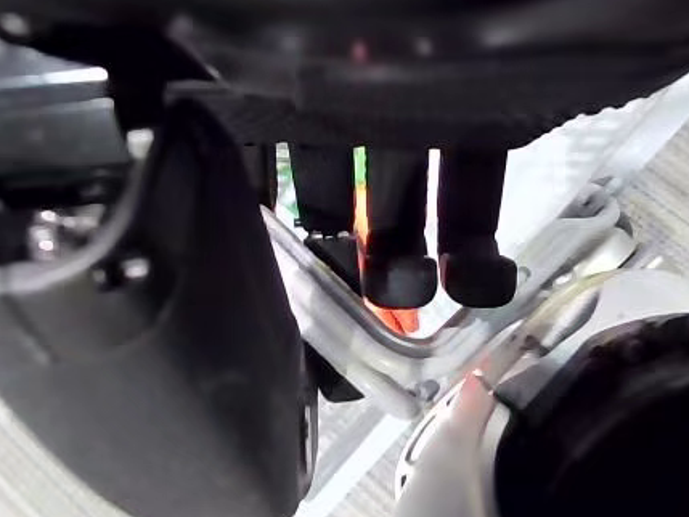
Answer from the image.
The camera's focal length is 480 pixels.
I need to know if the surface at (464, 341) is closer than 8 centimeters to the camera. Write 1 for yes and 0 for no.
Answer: 0
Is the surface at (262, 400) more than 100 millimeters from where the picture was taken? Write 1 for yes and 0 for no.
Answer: 0
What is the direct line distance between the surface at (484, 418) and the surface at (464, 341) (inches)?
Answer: About 0.8 inches, straight-line.
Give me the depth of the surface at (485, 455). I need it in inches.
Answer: Estimated at 4.5 inches.
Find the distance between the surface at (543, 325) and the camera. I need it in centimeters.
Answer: It's roughly 12.3 centimeters from the lens.
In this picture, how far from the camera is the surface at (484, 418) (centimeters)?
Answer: Its depth is about 12.0 centimeters.
